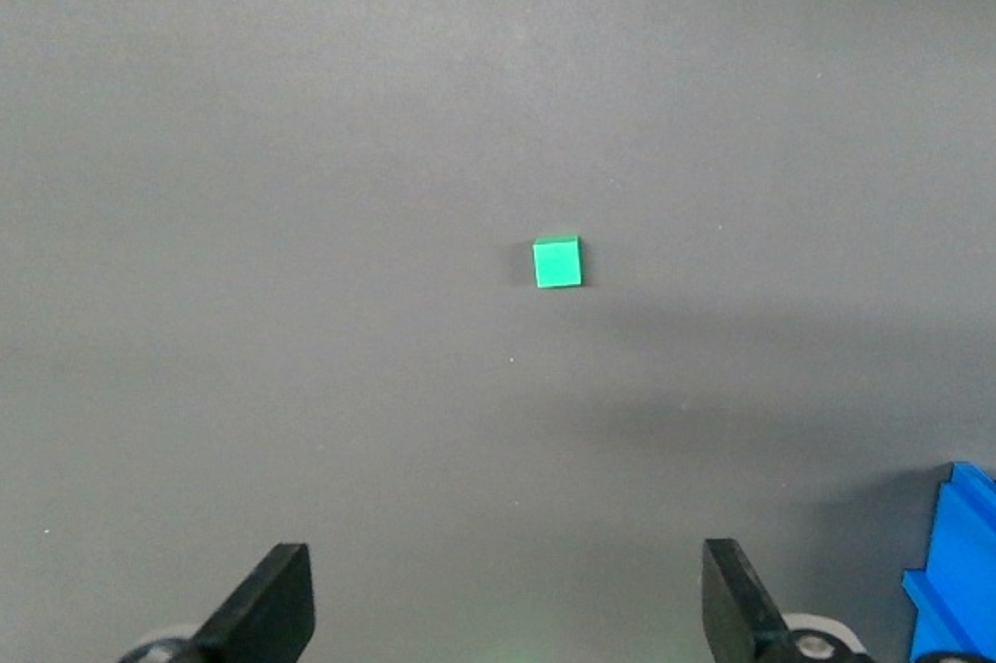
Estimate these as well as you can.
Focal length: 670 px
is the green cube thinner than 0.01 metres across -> No
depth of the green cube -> 0.535 metres
